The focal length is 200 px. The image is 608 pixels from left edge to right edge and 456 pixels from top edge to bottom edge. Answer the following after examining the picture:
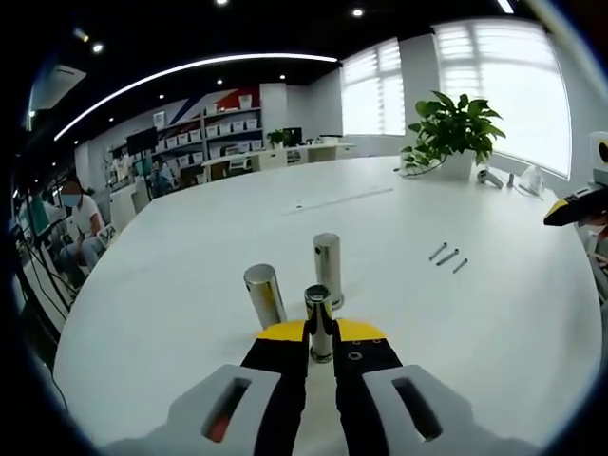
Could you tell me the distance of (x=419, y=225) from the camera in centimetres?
29.8

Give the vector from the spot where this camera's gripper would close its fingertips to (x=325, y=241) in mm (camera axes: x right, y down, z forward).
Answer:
(2, -51, 28)

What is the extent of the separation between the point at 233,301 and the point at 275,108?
5.557 m

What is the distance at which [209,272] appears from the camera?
220 mm

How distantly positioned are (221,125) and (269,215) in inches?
197.25

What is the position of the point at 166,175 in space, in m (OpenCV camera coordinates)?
(-3.025, -1.127, 3.099)

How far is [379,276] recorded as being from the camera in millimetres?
198

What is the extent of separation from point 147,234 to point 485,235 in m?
0.675

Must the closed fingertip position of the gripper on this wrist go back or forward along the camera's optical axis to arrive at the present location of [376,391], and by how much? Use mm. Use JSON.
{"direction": "back", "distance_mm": 71}

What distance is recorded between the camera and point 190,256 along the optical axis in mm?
250

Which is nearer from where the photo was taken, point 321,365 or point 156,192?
point 321,365

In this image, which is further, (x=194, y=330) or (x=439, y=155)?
(x=439, y=155)

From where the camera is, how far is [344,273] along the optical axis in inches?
8.26

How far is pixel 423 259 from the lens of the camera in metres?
0.216

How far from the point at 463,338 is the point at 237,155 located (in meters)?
3.701

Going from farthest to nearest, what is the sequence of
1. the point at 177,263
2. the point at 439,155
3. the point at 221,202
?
the point at 439,155
the point at 221,202
the point at 177,263

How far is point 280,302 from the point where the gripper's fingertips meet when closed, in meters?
0.032

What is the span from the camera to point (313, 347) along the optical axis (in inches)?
4.72

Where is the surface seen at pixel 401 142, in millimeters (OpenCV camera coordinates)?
(1305, -1384, 2708)

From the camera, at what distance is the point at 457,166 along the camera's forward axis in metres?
0.607

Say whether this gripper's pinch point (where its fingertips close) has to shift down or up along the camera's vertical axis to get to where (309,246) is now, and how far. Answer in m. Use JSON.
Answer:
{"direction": "up", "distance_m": 0.039}

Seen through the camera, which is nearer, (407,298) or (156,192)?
(407,298)

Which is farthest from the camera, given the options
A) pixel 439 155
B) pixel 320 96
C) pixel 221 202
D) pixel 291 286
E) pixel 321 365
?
pixel 320 96

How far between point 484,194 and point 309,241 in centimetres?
59.8

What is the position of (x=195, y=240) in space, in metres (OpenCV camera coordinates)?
(-0.207, 0.016, 0.297)

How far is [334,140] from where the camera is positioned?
3.513m

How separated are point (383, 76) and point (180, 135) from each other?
4635mm
